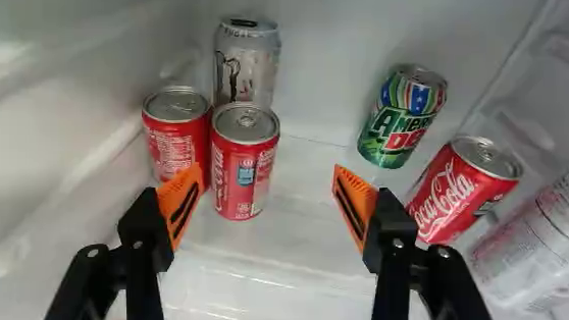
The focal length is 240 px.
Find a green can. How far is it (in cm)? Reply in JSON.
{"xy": [412, 95], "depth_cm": 25.5}
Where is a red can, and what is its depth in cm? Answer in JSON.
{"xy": [244, 127], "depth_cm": 19.1}
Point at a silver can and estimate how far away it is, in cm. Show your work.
Pixel: (247, 44)
Opposite edges: (215, 61), (277, 63)
Size in the image = sqrt((277 - 215)^2 + (63 - 61)^2) = 62 px
Actual size ≈ 6.0 cm
Depth = focal length * actual size / size in the image = 240 * 6.0 / 62 = 23.2 cm
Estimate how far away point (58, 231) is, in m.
0.15
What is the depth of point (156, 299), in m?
0.09
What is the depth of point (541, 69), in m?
0.25
